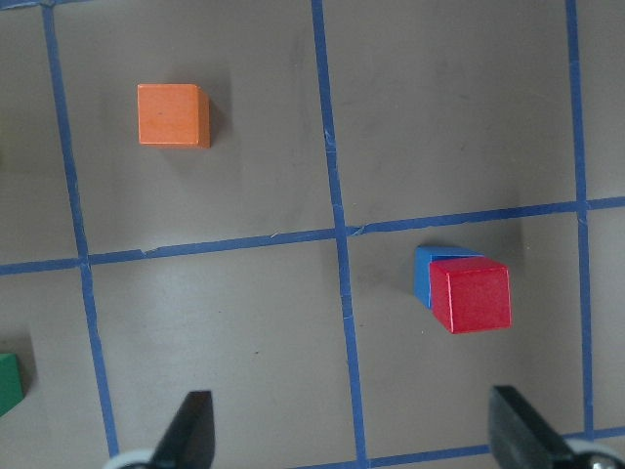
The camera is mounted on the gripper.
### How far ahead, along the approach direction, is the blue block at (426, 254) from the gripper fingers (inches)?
9.7 inches

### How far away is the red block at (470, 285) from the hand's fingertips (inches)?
8.4 inches

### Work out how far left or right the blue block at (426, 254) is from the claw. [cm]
Right 8.7 centimeters

